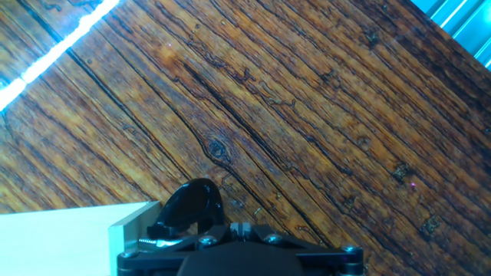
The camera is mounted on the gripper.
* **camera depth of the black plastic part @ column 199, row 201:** 14 inches.
